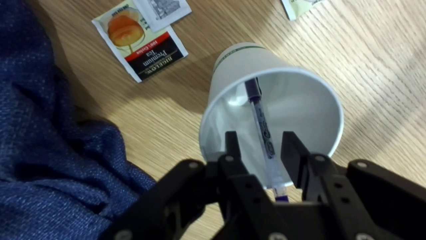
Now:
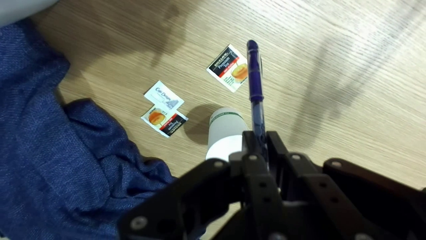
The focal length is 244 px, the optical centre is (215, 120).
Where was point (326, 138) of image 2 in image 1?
[394, 155]
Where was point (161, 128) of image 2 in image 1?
[129, 58]
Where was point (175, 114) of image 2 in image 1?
[166, 36]
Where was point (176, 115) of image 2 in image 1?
[168, 37]
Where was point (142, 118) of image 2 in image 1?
[95, 22]
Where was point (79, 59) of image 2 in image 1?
out of view
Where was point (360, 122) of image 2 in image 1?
out of view
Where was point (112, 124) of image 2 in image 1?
[18, 8]
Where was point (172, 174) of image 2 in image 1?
[128, 158]
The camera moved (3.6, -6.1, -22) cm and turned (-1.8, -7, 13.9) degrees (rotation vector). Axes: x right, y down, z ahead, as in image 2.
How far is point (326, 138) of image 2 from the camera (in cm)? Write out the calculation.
In image 1: (394, 155)
Lens distortion: small
Corrected for the turn = (394, 155) rotated by (1.8, 7, -13.9) degrees = (447, 98)
Shift in x = 447 − 326 = 121 px
Pixels from centre = 447 − 215 = 232 px
Depth = (focal length × move right − pixels from centre × move ahead) ÷ shift = (244 × 3.6 − 232 × (-22)) ÷ 121 = (878.4 − (-5104)) ÷ 121 = 5982.4 ÷ 121 = 49.4 cm
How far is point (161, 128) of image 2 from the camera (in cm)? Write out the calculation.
In image 1: (129, 58)
Lens distortion: small
Corrected for the turn = (129, 58) rotated by (1.8, 7, -13.9) degrees = (148, 71)
Shift in y = 71 − 128 = -57 px
Pixels from centre = 71 − 120 = -49 px
Depth = (focal length × move down − pixels from centre × move ahead) ÷ shift = (244 × (-6.1) − (-49) × (-22)) ÷ (-57) = (-1488.4 − 1078) ÷ (-57) = -2566.4 ÷ (-57) = 45.0 cm
